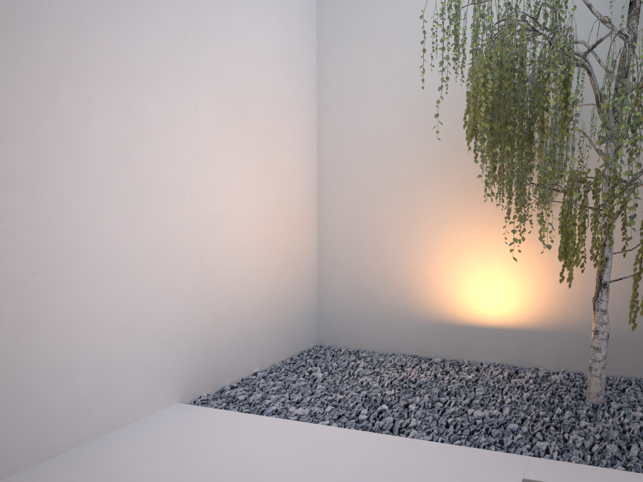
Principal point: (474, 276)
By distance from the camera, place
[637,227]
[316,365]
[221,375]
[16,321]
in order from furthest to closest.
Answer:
[316,365]
[637,227]
[221,375]
[16,321]

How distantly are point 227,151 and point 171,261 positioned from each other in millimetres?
807

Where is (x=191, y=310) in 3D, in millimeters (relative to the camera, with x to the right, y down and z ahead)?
(-1672, 206, 3172)

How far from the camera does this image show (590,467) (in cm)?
246

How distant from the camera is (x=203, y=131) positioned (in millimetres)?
3162

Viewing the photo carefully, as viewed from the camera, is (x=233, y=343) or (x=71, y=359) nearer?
(x=71, y=359)

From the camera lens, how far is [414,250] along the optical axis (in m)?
4.18

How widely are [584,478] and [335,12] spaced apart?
381 cm

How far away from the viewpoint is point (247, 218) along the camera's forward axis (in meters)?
3.58

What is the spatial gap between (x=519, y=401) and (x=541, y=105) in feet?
6.06

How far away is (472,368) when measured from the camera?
3956mm

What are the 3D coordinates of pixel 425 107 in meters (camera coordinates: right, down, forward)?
(-0.36, -1.28, 4.01)

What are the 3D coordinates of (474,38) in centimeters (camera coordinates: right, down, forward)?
(0, -122, 270)

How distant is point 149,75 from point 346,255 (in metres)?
1.93

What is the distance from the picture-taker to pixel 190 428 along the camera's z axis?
2782 millimetres

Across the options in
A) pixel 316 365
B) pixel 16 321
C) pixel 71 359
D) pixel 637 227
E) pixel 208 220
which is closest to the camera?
pixel 16 321

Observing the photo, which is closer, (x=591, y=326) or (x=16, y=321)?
(x=16, y=321)

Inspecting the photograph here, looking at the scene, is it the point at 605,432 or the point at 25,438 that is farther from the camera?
the point at 605,432

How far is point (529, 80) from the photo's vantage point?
8.14 ft

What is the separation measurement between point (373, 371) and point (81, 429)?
1.75 meters

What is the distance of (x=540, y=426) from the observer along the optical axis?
2.97 m

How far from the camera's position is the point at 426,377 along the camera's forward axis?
3.78 meters

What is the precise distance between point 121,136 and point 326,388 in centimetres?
188
